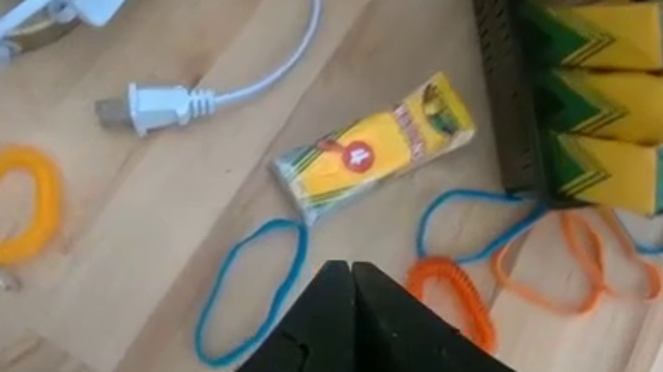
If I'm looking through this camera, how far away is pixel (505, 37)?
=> 10.5 in
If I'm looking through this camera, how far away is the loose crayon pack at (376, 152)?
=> 10.4 in
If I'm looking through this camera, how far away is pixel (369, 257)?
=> 10.9 in
